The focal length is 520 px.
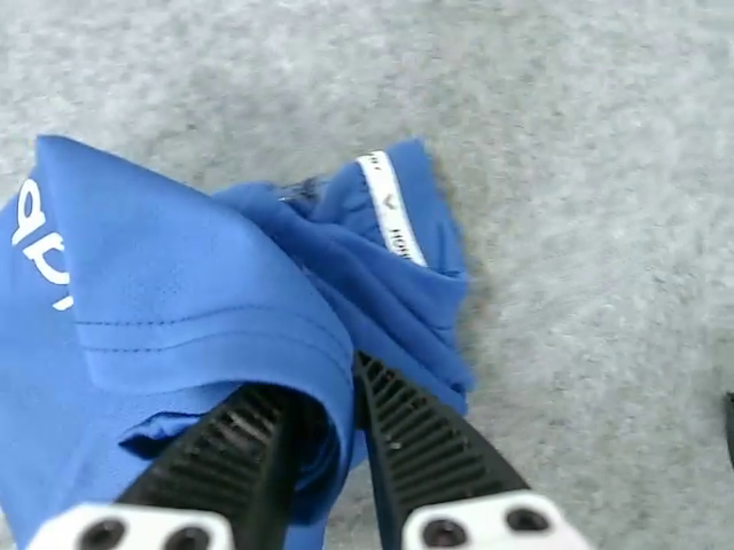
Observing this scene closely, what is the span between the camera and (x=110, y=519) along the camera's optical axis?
0.07 meters

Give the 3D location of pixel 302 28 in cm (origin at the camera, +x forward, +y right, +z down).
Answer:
(21.0, -2.1, -9.7)

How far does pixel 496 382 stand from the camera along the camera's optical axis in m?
0.21

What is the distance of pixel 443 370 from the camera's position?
0.623 ft

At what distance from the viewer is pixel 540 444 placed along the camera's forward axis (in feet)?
0.70

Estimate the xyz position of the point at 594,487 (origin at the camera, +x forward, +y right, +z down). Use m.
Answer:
(0.217, 0.099, 0.090)

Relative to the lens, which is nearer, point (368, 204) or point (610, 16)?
point (368, 204)

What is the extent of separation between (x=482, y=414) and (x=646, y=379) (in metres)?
0.07

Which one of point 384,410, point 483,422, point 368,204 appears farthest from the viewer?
point 483,422

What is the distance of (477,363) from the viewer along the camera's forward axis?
0.700 ft

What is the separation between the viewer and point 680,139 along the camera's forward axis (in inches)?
8.94

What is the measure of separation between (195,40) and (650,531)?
0.27m

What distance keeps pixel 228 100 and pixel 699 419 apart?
0.24 m

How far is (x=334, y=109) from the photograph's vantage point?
210 mm

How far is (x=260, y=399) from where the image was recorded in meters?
0.10

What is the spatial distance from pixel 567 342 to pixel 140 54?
206mm

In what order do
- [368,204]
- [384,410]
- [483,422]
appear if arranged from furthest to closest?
[483,422]
[368,204]
[384,410]

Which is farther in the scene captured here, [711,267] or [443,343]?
[711,267]

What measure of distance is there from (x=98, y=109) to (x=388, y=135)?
112mm

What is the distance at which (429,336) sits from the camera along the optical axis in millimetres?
187

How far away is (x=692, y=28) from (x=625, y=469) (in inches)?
7.65

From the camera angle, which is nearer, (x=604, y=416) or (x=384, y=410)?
(x=384, y=410)

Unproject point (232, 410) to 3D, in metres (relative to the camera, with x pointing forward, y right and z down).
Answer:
(0.100, -0.024, 0.027)
